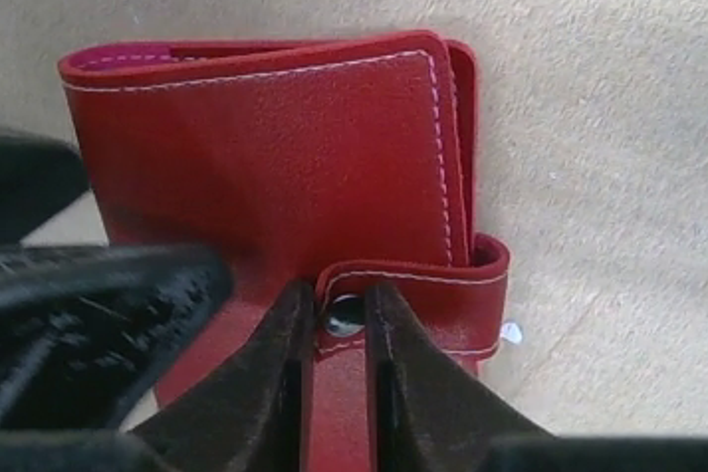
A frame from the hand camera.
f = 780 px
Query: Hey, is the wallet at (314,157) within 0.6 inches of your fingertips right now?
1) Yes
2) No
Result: 2) No
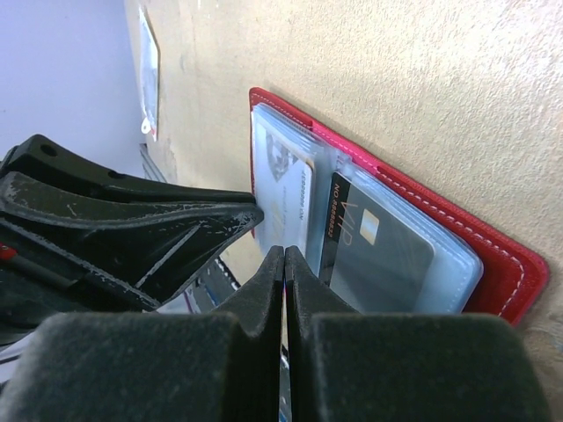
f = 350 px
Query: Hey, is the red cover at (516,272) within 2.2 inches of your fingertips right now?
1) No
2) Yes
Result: 1) No
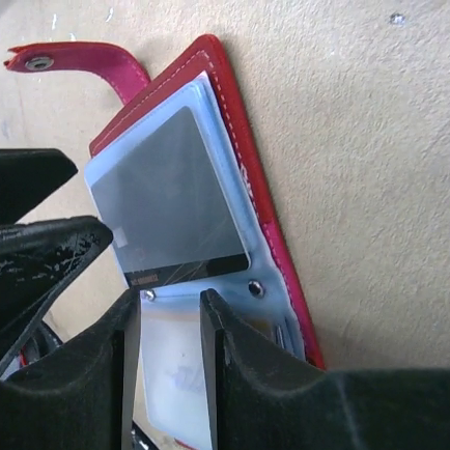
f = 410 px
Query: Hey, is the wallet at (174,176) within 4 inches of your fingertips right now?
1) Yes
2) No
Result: 1) Yes
